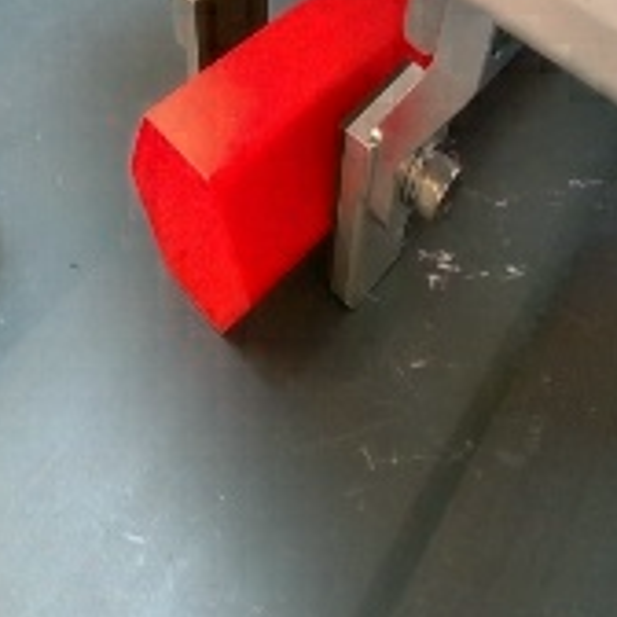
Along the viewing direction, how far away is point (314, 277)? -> About 14.2 cm.
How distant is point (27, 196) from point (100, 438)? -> About 6.1 cm.
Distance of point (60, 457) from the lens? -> About 11.6 cm.
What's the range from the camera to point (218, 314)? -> About 12.7 cm.
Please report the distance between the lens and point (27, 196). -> About 14.8 cm.
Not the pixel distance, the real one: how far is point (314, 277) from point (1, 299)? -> About 7.6 cm.
